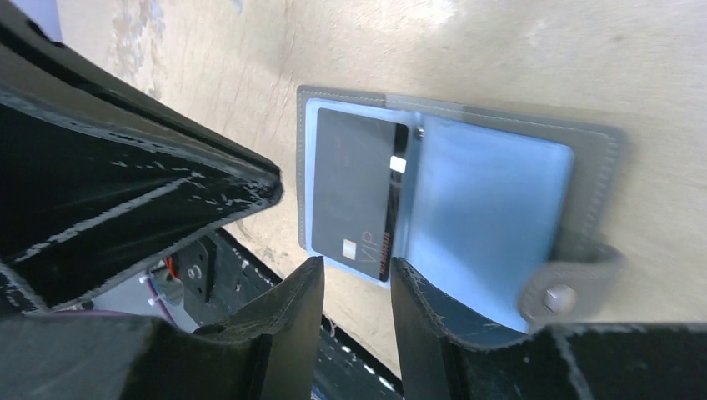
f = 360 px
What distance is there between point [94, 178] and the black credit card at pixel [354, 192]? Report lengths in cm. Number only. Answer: 11.6
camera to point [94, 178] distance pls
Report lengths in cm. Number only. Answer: 9.9
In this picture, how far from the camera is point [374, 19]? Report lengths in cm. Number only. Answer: 17.0
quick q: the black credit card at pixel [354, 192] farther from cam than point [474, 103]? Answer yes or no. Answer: yes
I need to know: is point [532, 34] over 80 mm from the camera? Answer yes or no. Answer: yes
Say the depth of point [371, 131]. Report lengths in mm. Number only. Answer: 175
